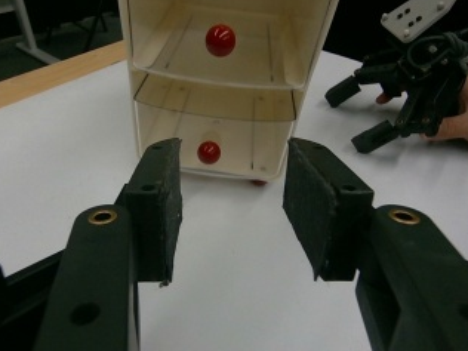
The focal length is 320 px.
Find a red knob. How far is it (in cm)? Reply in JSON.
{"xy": [219, 40], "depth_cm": 17.9}
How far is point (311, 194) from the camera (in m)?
0.090
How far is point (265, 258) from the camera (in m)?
0.238
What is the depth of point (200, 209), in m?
0.269
